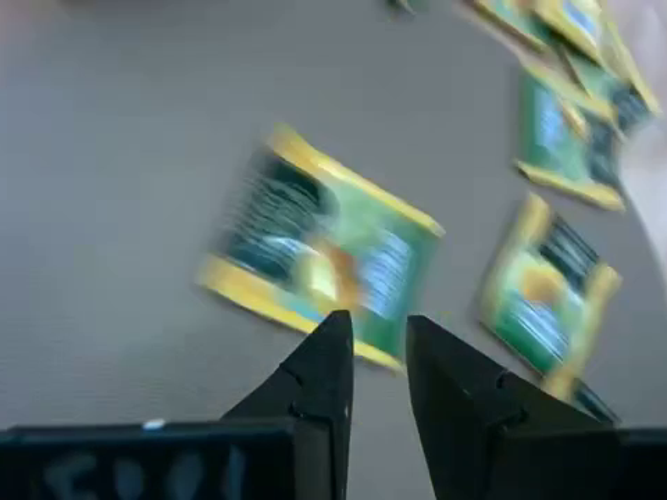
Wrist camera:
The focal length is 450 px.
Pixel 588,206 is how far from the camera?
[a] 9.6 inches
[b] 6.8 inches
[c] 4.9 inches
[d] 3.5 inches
[a]
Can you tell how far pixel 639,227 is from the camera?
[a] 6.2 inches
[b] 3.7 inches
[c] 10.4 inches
[c]
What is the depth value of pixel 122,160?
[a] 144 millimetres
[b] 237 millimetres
[a]
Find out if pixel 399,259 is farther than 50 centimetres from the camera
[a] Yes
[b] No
[b]
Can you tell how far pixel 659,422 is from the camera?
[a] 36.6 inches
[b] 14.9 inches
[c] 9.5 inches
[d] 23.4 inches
[c]
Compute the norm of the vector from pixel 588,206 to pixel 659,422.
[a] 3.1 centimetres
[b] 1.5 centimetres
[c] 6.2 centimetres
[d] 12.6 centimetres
[d]
